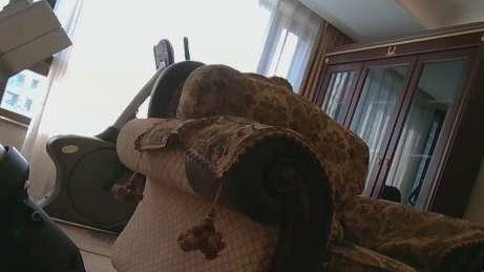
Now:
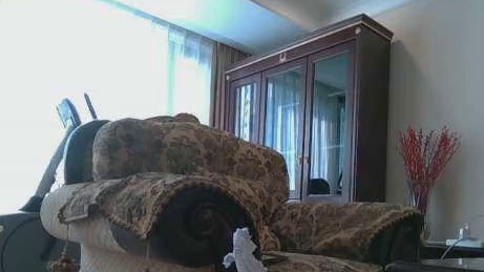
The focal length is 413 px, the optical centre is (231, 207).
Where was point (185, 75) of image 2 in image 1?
[284, 48]
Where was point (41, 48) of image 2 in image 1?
out of view
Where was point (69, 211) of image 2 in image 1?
[147, 140]
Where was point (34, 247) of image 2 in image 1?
[101, 176]
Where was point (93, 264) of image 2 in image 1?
[157, 198]
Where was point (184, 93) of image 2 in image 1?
[278, 66]
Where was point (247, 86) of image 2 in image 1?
[343, 73]
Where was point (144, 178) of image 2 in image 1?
[232, 120]
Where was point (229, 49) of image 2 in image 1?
[335, 32]
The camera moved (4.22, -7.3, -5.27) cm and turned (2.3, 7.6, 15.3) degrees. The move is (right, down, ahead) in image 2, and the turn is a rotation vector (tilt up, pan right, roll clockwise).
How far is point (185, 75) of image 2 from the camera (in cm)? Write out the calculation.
Same point in image 1: (284, 48)
Lens distortion: small
Without the rotation = (284, 48) rotated by (-2.3, -7.6, -15.3) degrees = (188, 66)
Disparity in y = 66 - 75 = -9 px, too small to triangulate
Estimated depth ≈ 394.6 cm
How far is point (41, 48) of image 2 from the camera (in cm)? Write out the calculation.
Same point in image 1: out of view, so can't triangulate
Estimated depth ≈ 308.8 cm
